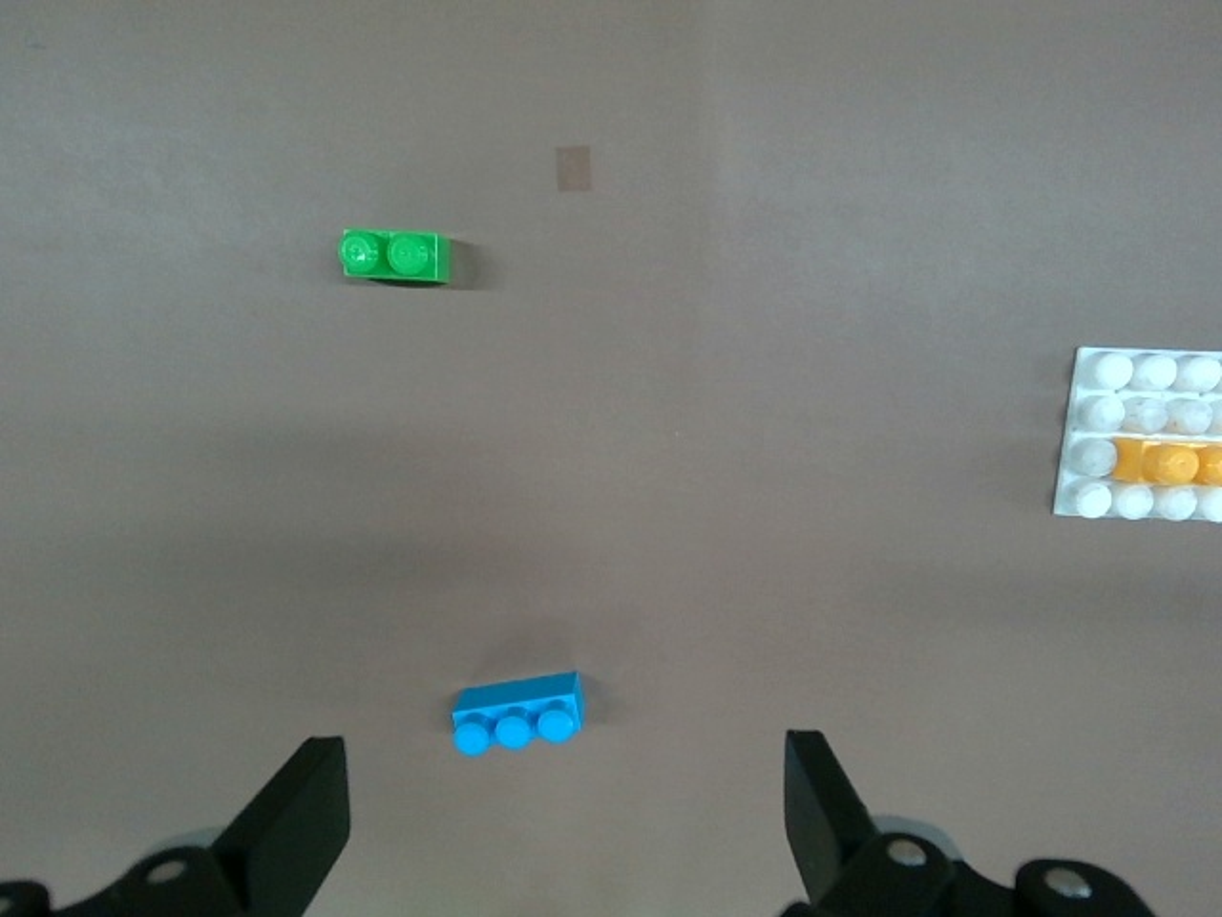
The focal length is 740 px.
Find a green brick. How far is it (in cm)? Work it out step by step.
Location: (409, 256)
Edge pixels: (338, 251), (448, 259)
Apparent size = √((448 − 338)² + (259 − 251)²) = 110 px
Actual size ≈ 7.0 cm
Distance from the camera = focal length × actual size ÷ apparent size = 740 × 7.0 ÷ 110 = 47.1 cm
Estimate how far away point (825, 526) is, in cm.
56.5
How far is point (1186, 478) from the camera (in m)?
0.528
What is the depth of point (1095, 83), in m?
0.503
